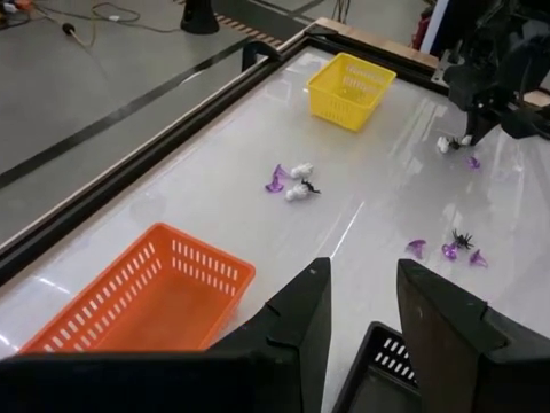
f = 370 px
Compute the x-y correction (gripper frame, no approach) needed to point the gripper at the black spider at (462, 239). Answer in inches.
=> right by 6.4, then down by 5.9
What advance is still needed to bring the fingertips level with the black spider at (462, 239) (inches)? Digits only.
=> 14.1
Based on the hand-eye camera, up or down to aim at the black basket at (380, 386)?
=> down
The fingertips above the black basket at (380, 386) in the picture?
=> Yes.
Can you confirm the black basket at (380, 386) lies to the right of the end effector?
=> Yes.
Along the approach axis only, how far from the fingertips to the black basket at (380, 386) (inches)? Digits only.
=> 6.9
